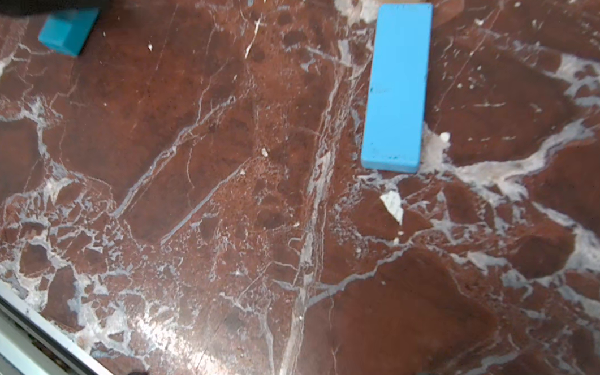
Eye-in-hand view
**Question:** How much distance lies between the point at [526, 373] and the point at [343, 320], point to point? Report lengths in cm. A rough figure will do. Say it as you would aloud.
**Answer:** eight centimetres

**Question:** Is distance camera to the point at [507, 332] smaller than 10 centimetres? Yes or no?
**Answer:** no

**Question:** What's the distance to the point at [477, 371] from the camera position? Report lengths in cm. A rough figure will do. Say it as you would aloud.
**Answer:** eighteen centimetres

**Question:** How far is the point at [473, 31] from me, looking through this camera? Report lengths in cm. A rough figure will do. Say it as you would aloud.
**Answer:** twenty-two centimetres

